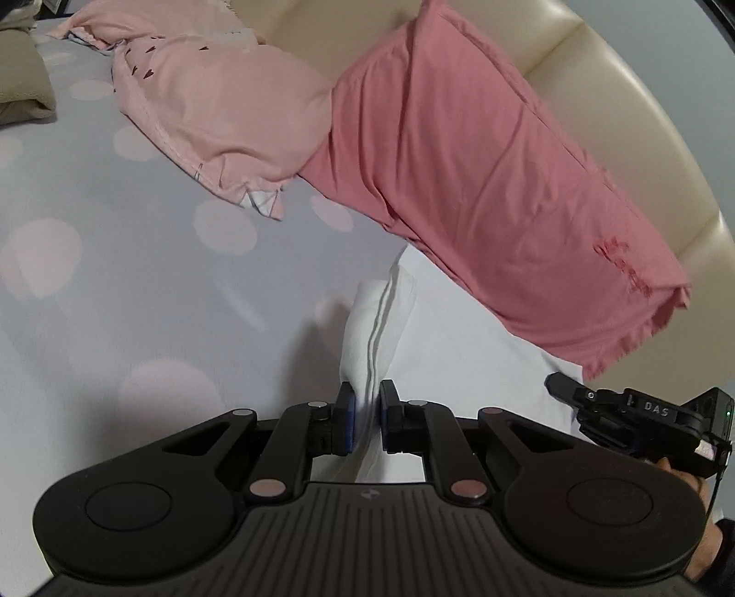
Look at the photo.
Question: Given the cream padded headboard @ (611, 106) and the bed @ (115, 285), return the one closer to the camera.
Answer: the bed

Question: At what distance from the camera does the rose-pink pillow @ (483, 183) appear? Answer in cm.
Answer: approx. 43.0 centimeters

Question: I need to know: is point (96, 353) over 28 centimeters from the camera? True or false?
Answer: false

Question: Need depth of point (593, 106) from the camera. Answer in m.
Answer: approx. 0.391 meters

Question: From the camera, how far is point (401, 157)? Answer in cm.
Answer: approx. 44.2 centimeters

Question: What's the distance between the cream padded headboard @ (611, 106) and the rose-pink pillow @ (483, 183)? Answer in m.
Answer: approx. 0.287 meters

